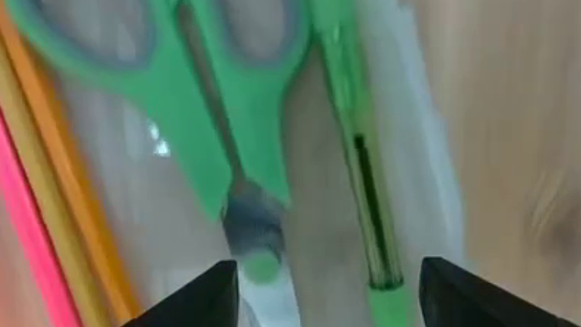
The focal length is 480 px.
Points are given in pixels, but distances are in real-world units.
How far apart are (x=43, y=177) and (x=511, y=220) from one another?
136mm

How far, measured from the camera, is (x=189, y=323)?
7.2 centimetres

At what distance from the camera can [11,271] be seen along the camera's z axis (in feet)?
0.471

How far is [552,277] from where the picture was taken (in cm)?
13.9

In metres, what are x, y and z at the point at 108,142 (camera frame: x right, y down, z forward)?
(-0.053, -0.006, 0.140)

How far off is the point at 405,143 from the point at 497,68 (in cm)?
3.2

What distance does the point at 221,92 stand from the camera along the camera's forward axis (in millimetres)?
131

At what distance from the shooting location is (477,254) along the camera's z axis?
140mm

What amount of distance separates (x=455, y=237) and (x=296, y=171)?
0.051m

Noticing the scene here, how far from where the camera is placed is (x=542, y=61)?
0.133 metres

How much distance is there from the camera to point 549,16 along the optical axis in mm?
131

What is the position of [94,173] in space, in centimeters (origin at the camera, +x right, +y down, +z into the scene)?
(-5.8, 0.3, 14.1)

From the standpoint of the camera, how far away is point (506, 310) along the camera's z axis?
76 mm

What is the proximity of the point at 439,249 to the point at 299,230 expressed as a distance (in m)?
0.042

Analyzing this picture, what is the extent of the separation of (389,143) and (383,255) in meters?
0.032

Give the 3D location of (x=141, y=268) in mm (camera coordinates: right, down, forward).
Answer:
(-45, 32, 144)

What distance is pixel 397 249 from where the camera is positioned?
141 mm

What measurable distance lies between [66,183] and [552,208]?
14.1cm
